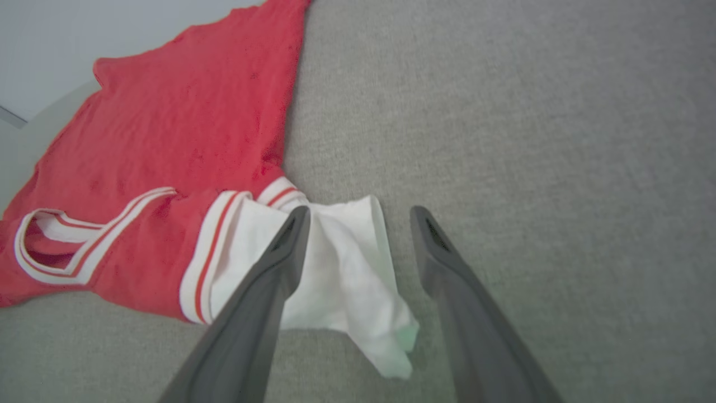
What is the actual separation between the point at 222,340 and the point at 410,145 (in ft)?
0.434

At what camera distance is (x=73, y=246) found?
0.200m

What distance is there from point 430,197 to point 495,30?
5.45 inches

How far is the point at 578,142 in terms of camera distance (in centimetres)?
13.1

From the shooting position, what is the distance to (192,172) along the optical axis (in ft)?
0.697

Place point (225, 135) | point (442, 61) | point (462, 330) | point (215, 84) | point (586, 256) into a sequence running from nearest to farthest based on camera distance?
point (462, 330)
point (586, 256)
point (442, 61)
point (225, 135)
point (215, 84)

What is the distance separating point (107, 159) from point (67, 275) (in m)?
0.129

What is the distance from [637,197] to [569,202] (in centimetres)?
2.7

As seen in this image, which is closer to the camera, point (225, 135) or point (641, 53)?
point (641, 53)

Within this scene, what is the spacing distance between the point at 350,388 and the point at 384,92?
17.0cm

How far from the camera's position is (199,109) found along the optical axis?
254 mm

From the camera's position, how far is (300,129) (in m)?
0.192

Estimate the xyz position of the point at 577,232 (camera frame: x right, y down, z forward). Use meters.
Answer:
(0.096, 0.015, 0.115)

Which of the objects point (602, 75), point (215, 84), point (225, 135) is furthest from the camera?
point (215, 84)

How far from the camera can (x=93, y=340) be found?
0.171 m

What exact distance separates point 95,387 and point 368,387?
0.566ft

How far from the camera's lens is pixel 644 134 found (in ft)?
0.405

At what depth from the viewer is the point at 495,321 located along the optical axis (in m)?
0.063

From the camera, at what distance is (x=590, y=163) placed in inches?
4.91

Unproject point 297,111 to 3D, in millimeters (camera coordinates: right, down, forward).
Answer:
(-44, -65, 203)

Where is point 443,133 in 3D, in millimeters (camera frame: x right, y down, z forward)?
(50, -37, 156)
